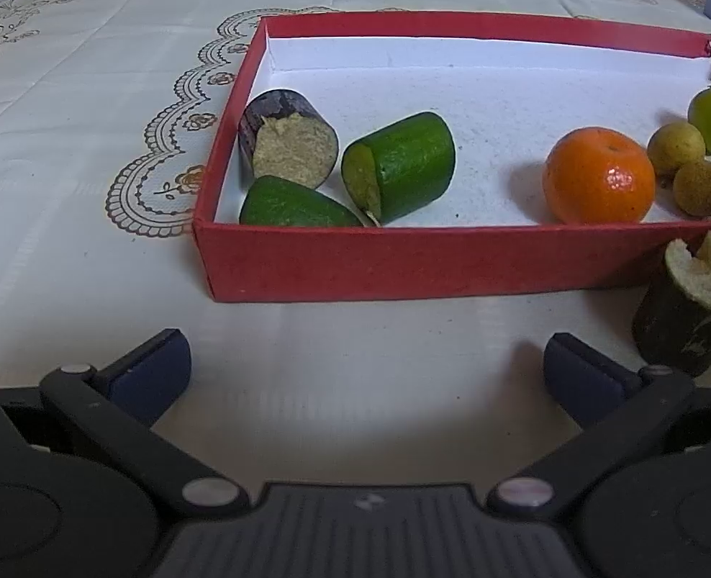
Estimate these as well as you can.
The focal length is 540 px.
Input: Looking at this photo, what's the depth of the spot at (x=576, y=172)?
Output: 17.5 cm
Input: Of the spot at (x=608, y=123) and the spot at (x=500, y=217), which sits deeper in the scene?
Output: the spot at (x=608, y=123)
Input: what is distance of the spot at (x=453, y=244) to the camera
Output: 15.0 cm
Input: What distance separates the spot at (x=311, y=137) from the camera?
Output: 18.9 cm
